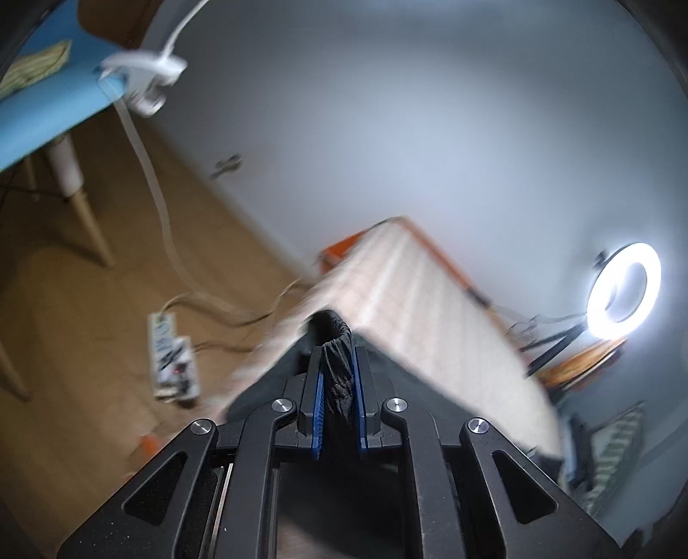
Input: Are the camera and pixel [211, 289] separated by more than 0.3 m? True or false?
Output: True
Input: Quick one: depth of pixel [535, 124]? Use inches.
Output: 13.2
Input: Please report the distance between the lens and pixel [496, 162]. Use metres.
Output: 0.410
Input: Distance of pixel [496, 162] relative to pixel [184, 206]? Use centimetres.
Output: 75.6
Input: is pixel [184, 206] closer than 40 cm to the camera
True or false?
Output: False
